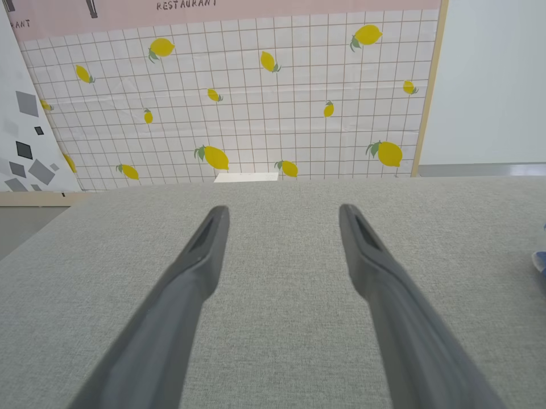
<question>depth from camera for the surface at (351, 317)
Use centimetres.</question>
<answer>22.9 centimetres</answer>
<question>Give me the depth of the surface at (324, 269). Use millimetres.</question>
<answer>274 millimetres</answer>
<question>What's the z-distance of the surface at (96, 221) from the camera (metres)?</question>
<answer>0.393 metres</answer>
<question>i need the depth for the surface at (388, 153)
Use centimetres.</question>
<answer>93.0 centimetres</answer>
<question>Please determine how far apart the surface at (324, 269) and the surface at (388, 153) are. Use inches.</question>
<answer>30.4 inches</answer>
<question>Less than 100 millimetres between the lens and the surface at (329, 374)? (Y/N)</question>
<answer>N</answer>
